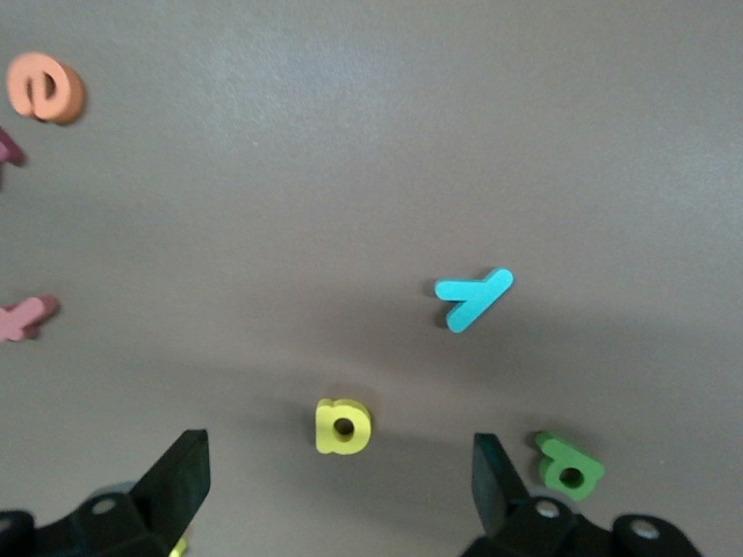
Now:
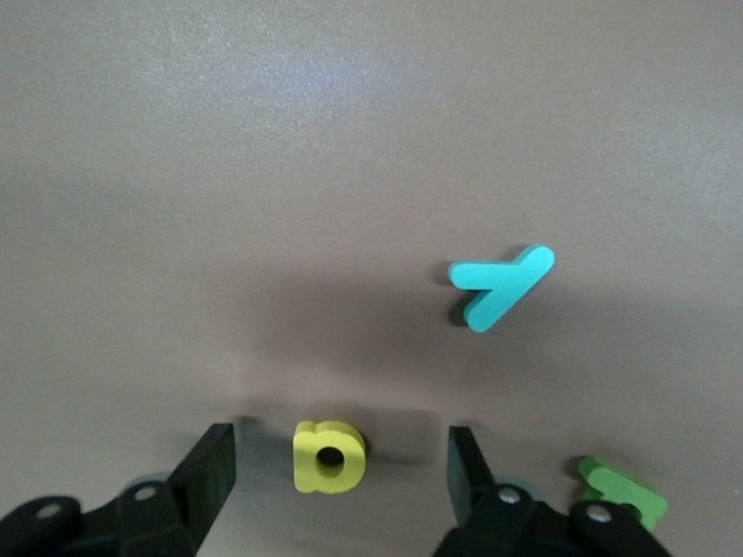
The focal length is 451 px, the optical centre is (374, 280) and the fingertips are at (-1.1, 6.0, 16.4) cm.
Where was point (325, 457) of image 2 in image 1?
[340, 426]
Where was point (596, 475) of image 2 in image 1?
[548, 445]
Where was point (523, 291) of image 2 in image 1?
[489, 302]
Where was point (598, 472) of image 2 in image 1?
[550, 443]
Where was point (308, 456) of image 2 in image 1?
[327, 425]
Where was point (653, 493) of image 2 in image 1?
[593, 460]
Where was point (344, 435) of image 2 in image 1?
[354, 409]
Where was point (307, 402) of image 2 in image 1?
[323, 383]
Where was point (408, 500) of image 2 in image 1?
[404, 460]
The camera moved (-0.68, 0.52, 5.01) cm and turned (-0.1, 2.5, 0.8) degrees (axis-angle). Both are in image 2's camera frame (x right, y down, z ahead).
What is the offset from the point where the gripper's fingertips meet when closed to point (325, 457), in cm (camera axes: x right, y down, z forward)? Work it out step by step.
Match in image 1: (340, 426)
Lens distortion: small
Without the rotation = (340, 426) rotated by (0.1, -2.5, -0.8) degrees = (322, 426)
Disparity in y = 426 - 457 = -31 px
Pixels from centre = 426 - 280 = 146 px
Depth = (focal length × move down - pixels from centre × move ahead) / disparity = (451 × 0.52 - 146 × 5.01) / (-31) = (234.52 - 731.46) / (-31) = -496.94 / (-31) = 16.0 cm
Right of the camera = (x - centre x) × depth / focal length = (325 - 374) × 16.0 / 451 = -1.7 cm
Down from the camera = (y - centre y) × depth / focal length = (457 - 280) × 16.0 / 451 = 6.3 cm
Offset = (right, down, depth) - fingertips = (-1.7, 6.3, 16.0) - (-1.1, 6.0, 16.4) = (-0.6, 0.3, -0.4) cm
Is that point where the fingertips would close? yes
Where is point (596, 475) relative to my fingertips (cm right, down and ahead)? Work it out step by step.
Match in image 1: (548, 445)
Lens distortion: small
Without the rotation = (548, 445) rotated by (0.1, -2.5, -0.8) degrees = (528, 439)
Disparity in x = 528 - 596 = -68 px
Pixels from centre = 528 - 374 = 154 px
Depth = (focal length × move right - pixels from centre × move ahead) / disparity = (451 × (-0.68) - 154 × 5.01) / (-68) = (-306.68 - 771.54) / (-68) = -1078.22 / (-68) = 15.9 cm
Right of the camera = (x - centre x) × depth / focal length = (596 - 374) × 15.9 / 451 = 7.8 cm
Down from the camera = (y - centre y) × depth / focal length = (475 - 280) × 15.9 / 451 = 6.9 cm
Offset = (right, down, depth) - fingertips = (7.8, 6.9, 15.9) - (-1.1, 6.0, 16.4) = (8.9, 0.9, -0.5) cm
Is that point where the fingertips would close? no
